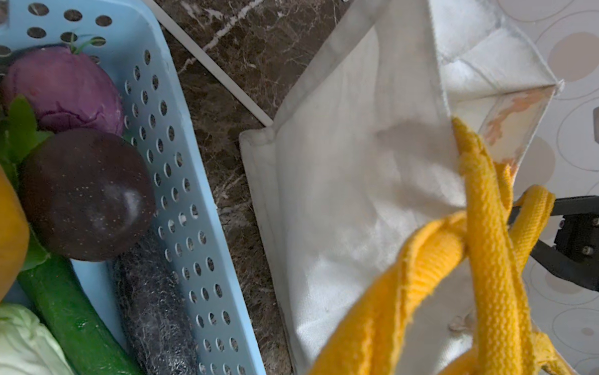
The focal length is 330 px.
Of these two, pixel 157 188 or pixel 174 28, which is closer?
pixel 157 188

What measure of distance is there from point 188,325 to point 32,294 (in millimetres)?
83

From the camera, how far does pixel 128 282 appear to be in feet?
0.633

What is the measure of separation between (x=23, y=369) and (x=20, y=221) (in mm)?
61

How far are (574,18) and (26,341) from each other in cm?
64.6

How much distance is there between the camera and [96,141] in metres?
0.160

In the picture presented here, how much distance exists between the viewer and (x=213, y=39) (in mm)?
337

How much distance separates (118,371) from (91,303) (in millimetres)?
44

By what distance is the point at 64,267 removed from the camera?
174mm

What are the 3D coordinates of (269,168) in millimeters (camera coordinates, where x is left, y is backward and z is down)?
(25, -287, -13)

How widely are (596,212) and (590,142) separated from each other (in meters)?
0.344

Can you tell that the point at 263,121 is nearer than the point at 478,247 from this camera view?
No

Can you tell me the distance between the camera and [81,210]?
0.149 metres

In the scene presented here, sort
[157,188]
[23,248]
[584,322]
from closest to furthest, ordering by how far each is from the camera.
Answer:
[23,248] < [157,188] < [584,322]

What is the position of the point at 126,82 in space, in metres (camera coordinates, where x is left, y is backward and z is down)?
(0.111, -0.220, -0.061)

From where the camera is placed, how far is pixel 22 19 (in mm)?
172

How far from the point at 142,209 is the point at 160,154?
0.050 meters

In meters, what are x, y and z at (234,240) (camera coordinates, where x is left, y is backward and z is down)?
(0.056, -0.282, 0.043)

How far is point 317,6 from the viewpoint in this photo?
18.83 inches

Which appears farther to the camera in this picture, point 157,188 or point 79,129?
point 157,188

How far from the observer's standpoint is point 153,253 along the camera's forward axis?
202 mm

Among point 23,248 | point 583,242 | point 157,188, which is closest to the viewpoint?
point 23,248

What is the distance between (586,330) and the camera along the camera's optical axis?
0.613 m
